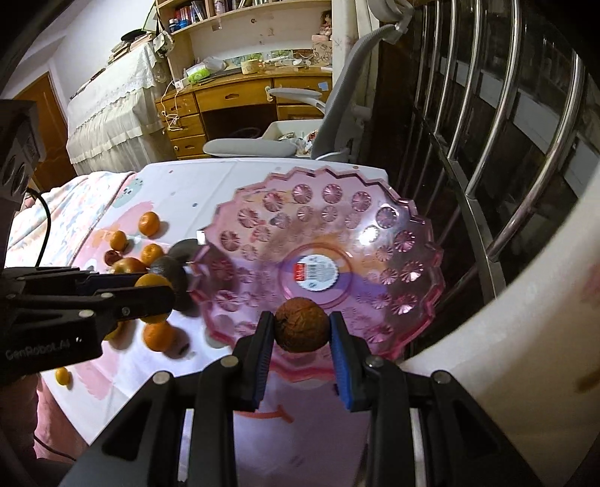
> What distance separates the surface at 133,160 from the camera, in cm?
130.3 centimeters
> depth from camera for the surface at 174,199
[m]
0.416 meters
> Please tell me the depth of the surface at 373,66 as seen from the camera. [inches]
21.9 inches
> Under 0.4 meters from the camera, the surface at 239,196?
yes
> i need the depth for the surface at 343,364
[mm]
80 millimeters
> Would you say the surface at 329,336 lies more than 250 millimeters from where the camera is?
no
